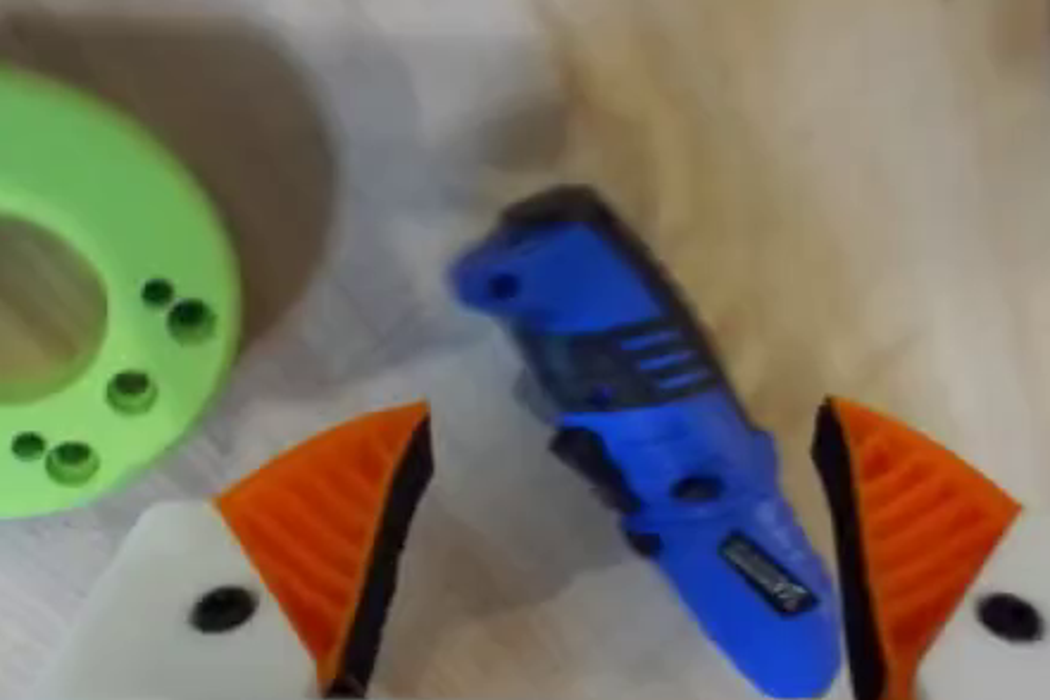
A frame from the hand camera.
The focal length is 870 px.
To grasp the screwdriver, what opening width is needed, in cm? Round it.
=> around 5 centimetres
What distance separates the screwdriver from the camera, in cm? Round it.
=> around 23 centimetres
